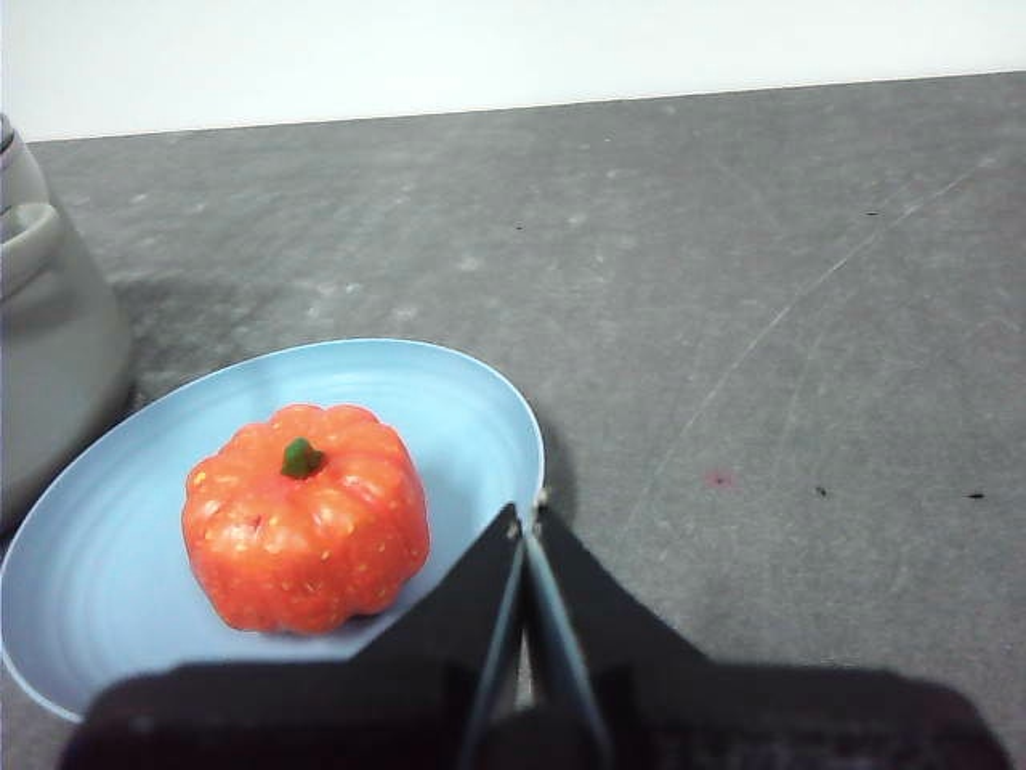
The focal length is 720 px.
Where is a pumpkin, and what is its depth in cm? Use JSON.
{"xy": [306, 517], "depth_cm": 22.2}
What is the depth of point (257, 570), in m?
0.22
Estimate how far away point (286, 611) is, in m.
0.23
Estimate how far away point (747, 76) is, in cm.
69.5
